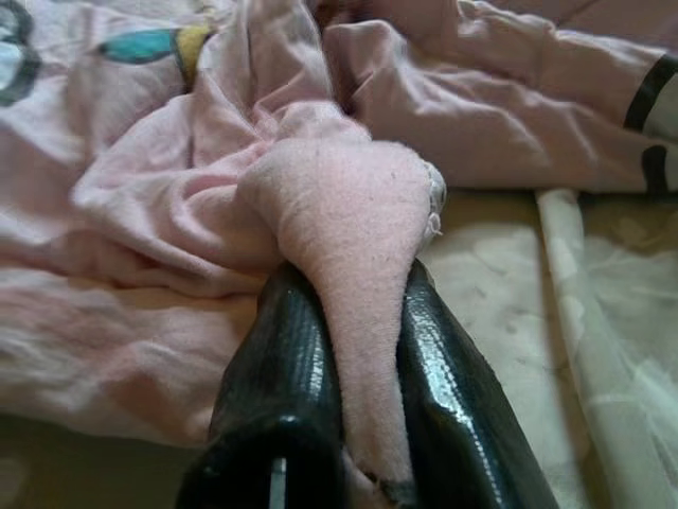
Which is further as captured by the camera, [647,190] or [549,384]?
[647,190]

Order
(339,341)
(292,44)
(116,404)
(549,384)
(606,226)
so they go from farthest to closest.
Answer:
1. (606,226)
2. (292,44)
3. (549,384)
4. (116,404)
5. (339,341)

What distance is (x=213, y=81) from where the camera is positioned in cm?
19.5

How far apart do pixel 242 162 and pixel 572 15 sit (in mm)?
208

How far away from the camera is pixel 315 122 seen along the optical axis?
164mm

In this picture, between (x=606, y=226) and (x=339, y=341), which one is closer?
(x=339, y=341)

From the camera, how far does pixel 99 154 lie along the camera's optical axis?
173mm

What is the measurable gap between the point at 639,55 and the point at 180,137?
0.734ft

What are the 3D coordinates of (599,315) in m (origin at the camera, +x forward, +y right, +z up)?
(0.182, 0.115, -0.029)

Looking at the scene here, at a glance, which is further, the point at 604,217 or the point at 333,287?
the point at 604,217

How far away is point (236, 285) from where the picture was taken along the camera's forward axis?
10.9 cm

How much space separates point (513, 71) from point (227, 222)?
0.615 ft

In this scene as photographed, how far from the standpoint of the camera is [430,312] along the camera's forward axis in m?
0.061

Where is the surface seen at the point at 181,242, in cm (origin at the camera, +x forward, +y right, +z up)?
(11.4, -4.2, 0.2)

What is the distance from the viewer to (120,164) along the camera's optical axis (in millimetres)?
163

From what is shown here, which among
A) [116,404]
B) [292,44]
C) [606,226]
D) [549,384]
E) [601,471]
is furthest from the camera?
[606,226]

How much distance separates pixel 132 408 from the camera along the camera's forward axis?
3.96 inches

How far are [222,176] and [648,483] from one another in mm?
172

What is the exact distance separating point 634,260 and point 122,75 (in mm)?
260

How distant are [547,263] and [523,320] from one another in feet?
0.118

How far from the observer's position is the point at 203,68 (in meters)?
0.192

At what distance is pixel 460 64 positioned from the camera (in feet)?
0.737

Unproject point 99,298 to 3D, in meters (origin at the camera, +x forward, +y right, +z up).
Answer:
(0.119, -0.067, -0.014)
